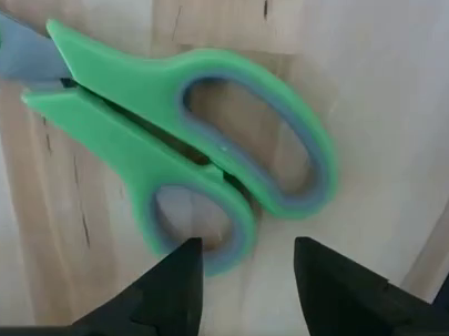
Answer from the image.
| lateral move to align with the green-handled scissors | Left by 1.6 inches. |
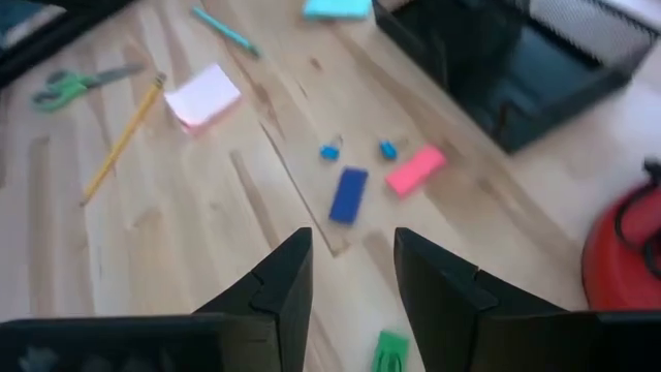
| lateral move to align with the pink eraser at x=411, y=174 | Right by 2.1 inches. |
